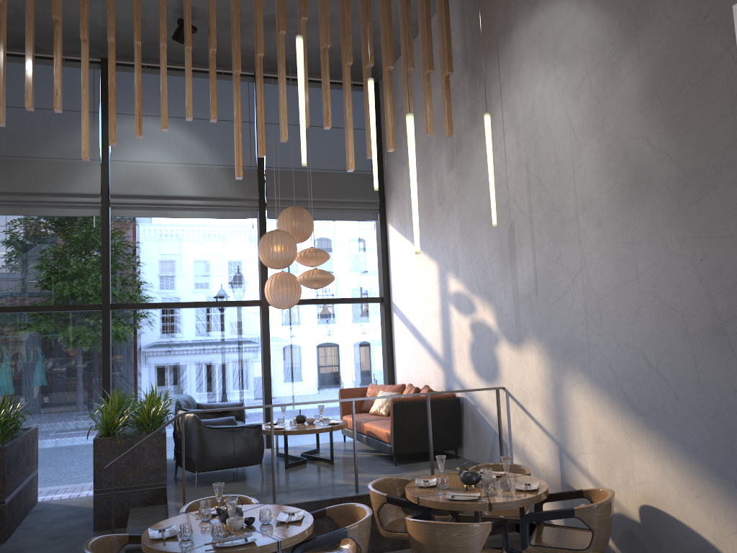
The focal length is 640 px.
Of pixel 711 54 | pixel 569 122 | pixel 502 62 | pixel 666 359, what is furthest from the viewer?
pixel 502 62

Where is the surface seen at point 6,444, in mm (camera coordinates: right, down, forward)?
(-3565, 1656, 6291)

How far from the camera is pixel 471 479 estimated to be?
494 cm

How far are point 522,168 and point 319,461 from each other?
4.07m

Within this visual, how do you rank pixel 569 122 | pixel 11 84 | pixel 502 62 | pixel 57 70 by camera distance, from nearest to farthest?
pixel 569 122 < pixel 57 70 < pixel 502 62 < pixel 11 84

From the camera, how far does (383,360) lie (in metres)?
9.56

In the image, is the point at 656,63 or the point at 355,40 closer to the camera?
the point at 656,63

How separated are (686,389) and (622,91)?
221cm

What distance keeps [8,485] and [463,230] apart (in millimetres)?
5358

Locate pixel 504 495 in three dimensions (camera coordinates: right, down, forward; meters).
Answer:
(0.98, 1.59, 4.62)

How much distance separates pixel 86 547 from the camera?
3.84 m

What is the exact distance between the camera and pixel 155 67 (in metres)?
8.88

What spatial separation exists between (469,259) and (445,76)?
80.4 inches

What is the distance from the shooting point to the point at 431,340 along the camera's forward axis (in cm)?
813

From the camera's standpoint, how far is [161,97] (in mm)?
6065

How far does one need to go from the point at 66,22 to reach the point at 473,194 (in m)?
5.28

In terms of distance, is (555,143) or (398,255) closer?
(555,143)

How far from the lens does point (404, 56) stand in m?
6.94

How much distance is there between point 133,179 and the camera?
855 cm

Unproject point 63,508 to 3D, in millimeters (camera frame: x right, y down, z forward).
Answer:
(-3506, 2670, 7341)

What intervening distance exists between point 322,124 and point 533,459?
5.80 meters

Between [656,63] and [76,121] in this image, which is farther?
[76,121]

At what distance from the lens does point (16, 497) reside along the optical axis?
21.6ft
